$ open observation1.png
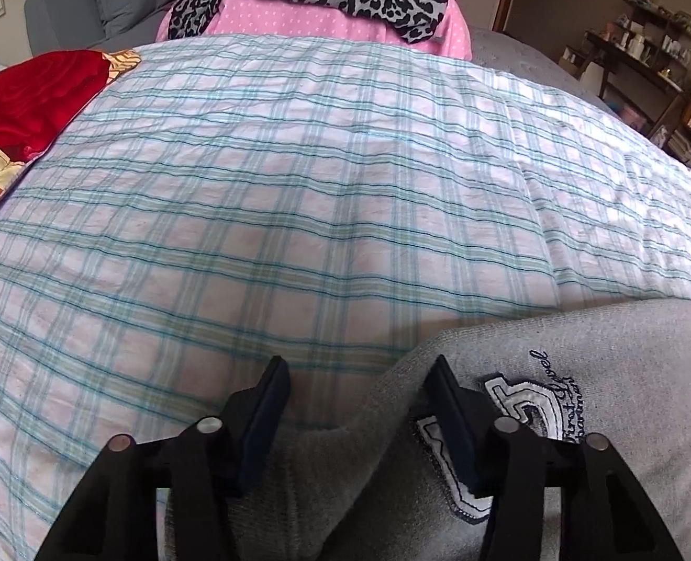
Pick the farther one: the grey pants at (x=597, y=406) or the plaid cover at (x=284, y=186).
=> plaid cover
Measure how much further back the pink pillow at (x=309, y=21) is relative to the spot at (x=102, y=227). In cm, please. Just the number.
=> 35.7
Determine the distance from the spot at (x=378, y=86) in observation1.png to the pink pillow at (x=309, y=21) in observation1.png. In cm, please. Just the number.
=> 45.2
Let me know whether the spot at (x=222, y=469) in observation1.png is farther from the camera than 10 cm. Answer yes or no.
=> no
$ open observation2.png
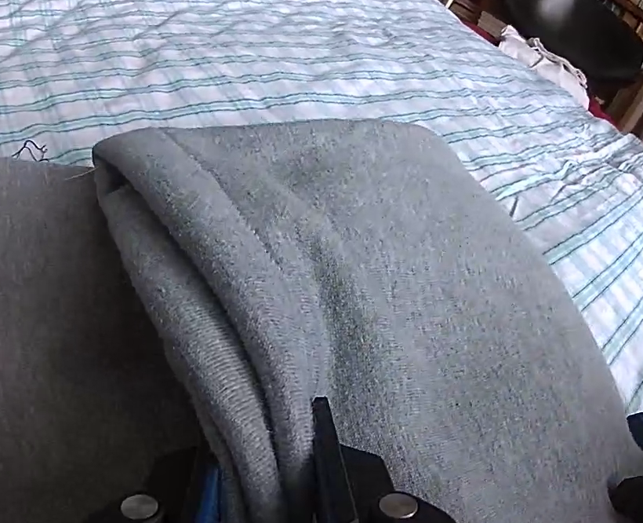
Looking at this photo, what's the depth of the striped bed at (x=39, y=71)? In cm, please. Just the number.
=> 29.6
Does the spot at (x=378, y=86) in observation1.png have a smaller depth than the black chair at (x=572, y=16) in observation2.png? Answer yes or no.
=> yes
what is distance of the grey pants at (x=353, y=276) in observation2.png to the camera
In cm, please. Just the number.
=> 15.6
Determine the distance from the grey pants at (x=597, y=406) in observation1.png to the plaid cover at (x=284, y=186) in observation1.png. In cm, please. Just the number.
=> 21.2
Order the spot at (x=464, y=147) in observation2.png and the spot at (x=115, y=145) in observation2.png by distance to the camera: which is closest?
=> spot at (x=115, y=145) in observation2.png
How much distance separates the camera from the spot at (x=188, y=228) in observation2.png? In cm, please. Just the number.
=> 11.9
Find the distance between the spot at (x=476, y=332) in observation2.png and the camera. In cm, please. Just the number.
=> 16.8
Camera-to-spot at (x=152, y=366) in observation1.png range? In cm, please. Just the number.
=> 11.3
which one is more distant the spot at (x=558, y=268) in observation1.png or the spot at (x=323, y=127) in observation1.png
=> spot at (x=323, y=127) in observation1.png
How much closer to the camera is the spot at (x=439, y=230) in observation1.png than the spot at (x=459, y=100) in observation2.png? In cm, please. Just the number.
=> 29.4
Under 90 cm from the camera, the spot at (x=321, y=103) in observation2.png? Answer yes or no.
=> yes
